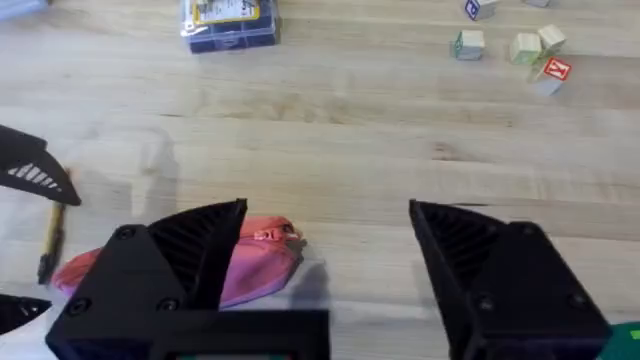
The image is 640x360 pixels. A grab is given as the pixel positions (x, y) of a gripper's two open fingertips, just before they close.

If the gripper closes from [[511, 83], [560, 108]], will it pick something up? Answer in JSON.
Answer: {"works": false, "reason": "misses"}

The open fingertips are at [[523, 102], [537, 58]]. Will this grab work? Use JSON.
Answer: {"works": false, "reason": "slips"}

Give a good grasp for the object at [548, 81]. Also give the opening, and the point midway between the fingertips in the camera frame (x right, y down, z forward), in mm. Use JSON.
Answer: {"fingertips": [[529, 69], [566, 90]], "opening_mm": 55, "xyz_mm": [310, -132, 507]}

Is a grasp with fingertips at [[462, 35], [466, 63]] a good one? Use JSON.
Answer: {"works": true}

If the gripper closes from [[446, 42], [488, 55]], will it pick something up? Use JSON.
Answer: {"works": true}

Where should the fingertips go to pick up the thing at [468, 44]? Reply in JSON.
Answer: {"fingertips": [[447, 48], [485, 51]]}

